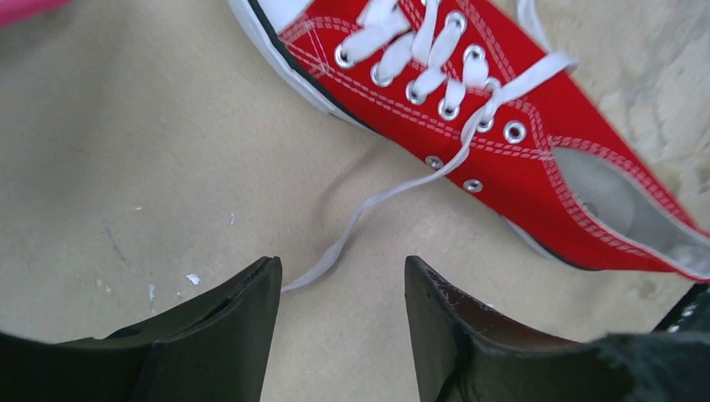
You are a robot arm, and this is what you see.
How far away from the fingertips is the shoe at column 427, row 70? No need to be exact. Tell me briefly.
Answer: That's about 9 cm.
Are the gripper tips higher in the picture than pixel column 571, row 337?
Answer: Yes.
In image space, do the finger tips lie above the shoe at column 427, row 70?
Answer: No.
